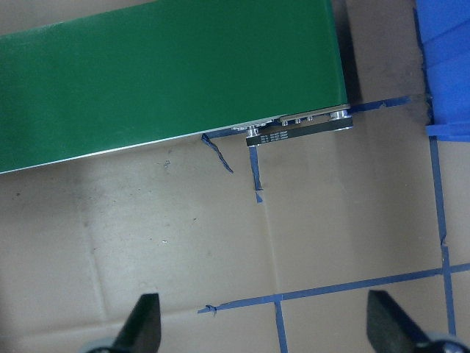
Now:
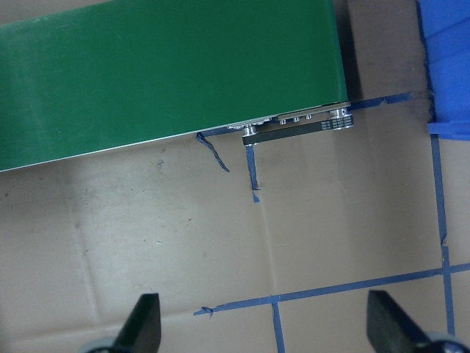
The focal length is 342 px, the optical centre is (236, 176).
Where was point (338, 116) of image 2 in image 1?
[338, 118]
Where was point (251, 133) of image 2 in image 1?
[254, 134]
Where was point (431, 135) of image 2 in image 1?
[430, 137]
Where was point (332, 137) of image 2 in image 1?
[332, 138]
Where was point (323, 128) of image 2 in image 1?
[324, 129]
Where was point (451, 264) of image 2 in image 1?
[451, 264]
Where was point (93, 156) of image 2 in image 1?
[102, 156]
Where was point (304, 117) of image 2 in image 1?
[305, 118]
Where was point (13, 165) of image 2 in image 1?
[26, 164]
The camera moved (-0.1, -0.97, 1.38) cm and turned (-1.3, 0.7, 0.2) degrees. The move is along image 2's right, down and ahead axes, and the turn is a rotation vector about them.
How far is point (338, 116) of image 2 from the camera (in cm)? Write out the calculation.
In image 1: (338, 118)
Lens distortion: small
Corrected for the turn = (338, 118) rotated by (1.3, -0.7, -0.2) degrees = (334, 110)
Parallax in y = 110 - 116 = -6 px, too small to triangulate
Depth by eye ≈ 37.1 cm
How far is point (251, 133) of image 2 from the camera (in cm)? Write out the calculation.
In image 1: (254, 134)
Lens distortion: small
Corrected for the turn = (254, 134) rotated by (1.3, -0.7, -0.2) degrees = (250, 126)
Parallax in y = 126 - 133 = -7 px, too small to triangulate
Depth by eye ≈ 40.1 cm
